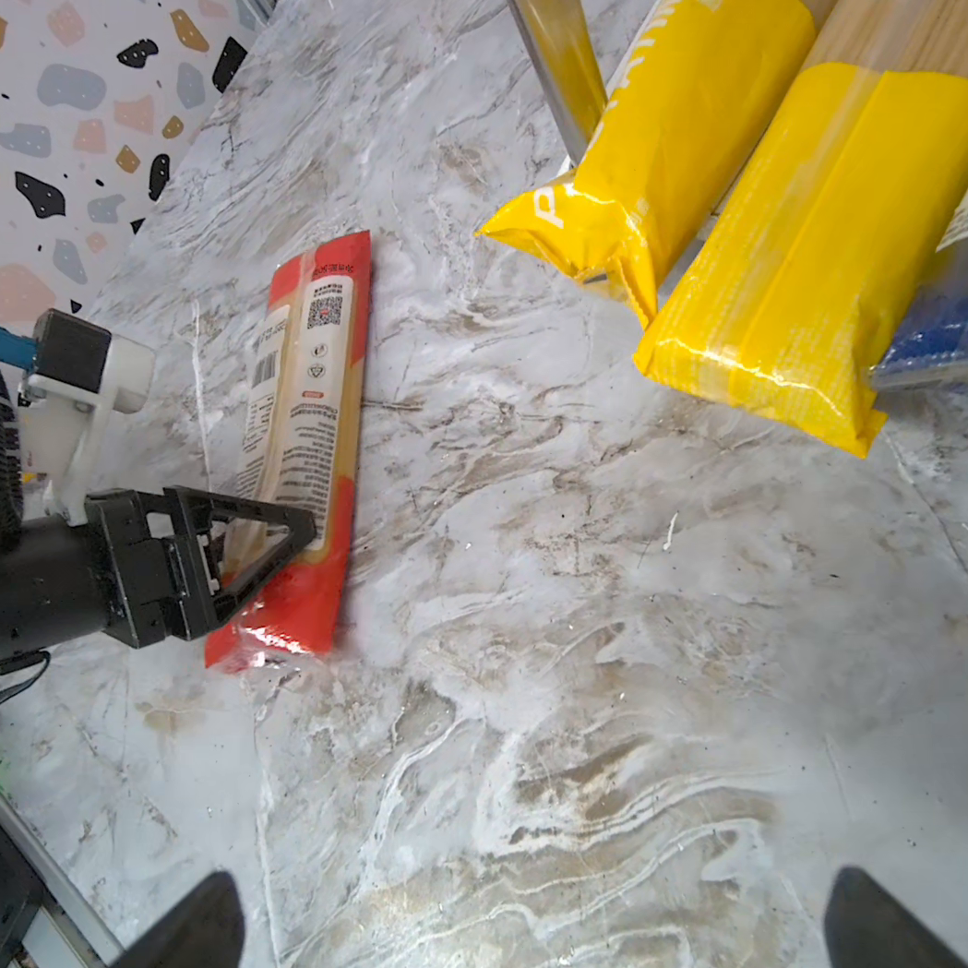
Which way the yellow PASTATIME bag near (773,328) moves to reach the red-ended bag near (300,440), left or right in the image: left.
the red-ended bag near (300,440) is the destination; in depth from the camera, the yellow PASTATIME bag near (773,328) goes farther
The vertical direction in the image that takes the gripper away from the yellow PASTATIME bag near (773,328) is down.
